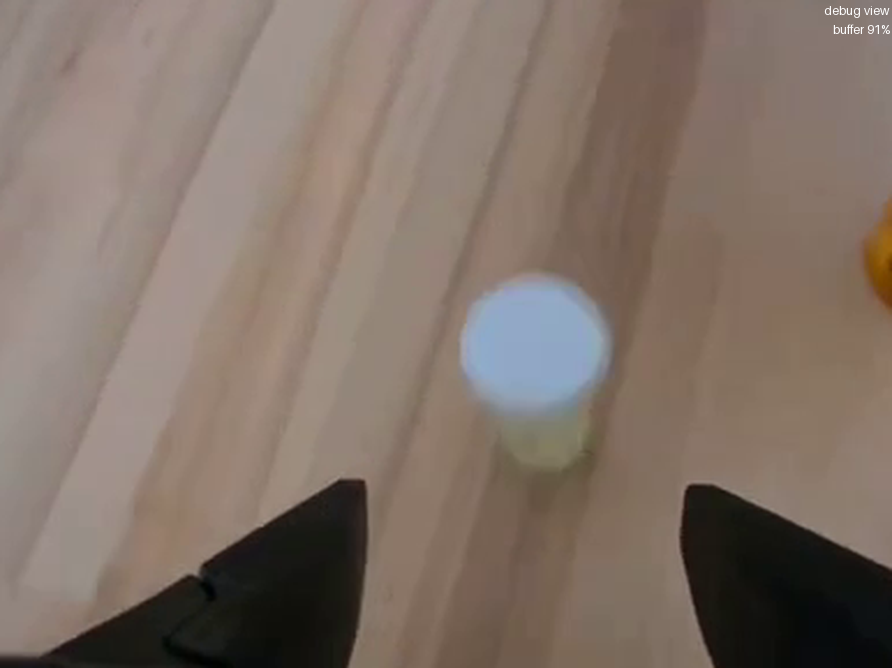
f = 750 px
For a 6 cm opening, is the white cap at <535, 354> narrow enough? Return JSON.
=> {"result": true}
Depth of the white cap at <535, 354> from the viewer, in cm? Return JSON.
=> {"result_cm": 13.9}
